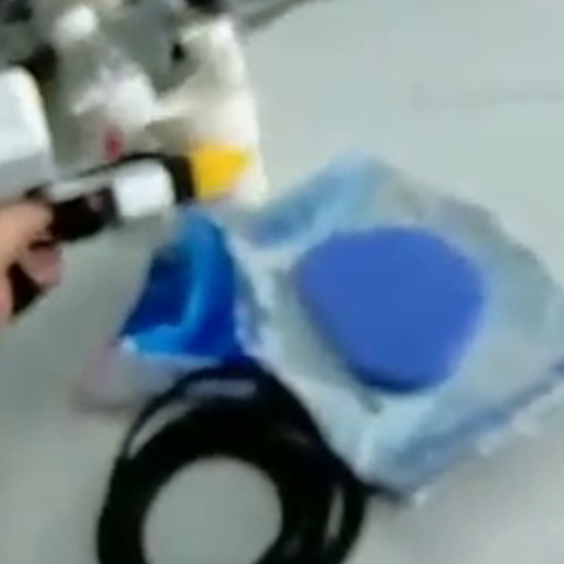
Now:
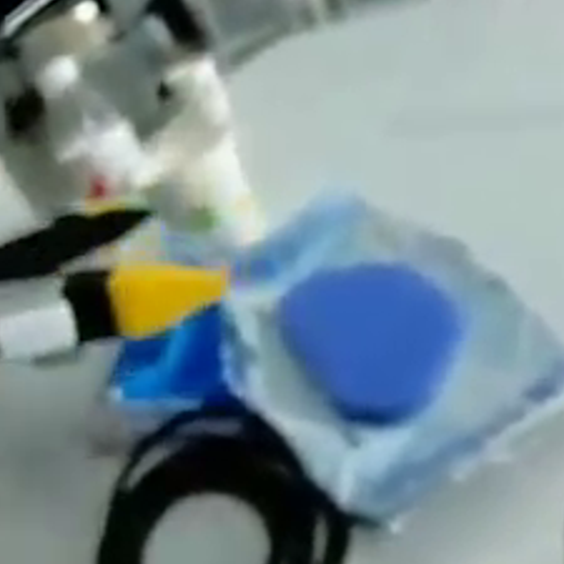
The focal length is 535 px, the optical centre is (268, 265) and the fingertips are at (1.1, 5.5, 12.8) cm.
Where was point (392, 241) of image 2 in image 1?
[414, 206]
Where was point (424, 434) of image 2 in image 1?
[447, 405]
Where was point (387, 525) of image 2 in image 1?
[409, 496]
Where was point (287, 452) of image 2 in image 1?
[303, 416]
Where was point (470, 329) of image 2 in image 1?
[495, 299]
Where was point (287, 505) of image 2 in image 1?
[300, 474]
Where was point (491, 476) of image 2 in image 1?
[517, 450]
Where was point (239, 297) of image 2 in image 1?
[255, 255]
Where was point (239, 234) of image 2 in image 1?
[255, 193]
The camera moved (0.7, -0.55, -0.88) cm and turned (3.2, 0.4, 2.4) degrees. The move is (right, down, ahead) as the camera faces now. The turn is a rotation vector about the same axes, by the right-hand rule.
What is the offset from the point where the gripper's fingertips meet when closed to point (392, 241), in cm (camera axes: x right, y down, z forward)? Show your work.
Match in image 1: (414, 206)
Lens distortion: too large to triangulate
Depth ≈ 28.7 cm
Right of the camera = (x - centre x) · depth / focal length = (392 - 268) · 28.7 / 535 = 6.7 cm
Down from the camera = (y - centre y) · depth / focal length = (241 - 265) · 28.7 / 535 = -1.3 cm
Offset = (right, down, depth) - fingertips = (6.7, -1.3, 28.7) - (1.1, 5.5, 12.8) = (5.6, -6.8, 15.9) cm
Between the fingers? no
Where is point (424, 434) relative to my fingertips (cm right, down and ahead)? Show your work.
Match in image 1: (447, 405)
Lens distortion: large, but it mostly cancels out here
With the camera's turn undone = (447, 405) rotated by (-3.2, -0.4, -2.4) degrees = (452, 429)
Shift in x = 452 - 424 = 28 px
Pixels from centre = 452 - 268 = 184 px
Depth = (focal length · move right - pixels from centre · move ahead) / shift = (535 · 0.7 - 184 · (-0.88)) / 28 = (374.5 - (-161.92)) / 28 = 536.42 / 28 = 19.2 cm
Right of the camera ≈ 6.0 cm
Down from the camera ≈ 6.5 cm
Offset = (right, down, depth) - fingertips = (6.0, 6.5, 19.2) - (1.1, 5.5, 12.8) = (4.9, 1.0, 6.4) cm
Between the fingers? no
